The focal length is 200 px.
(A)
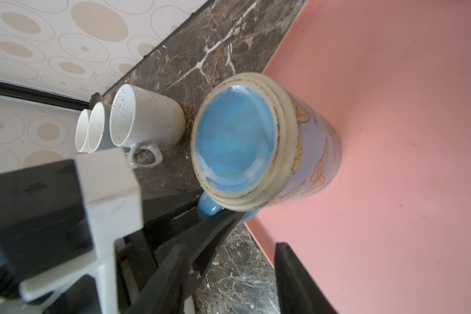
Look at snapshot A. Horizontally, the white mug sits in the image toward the left.
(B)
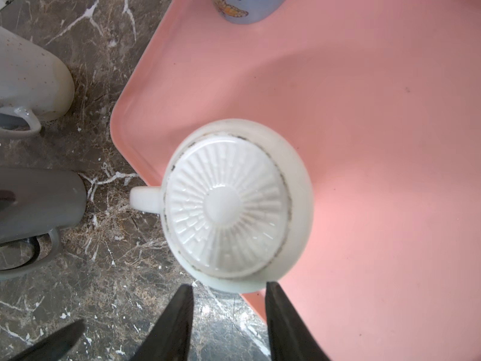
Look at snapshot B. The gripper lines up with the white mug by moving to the left.
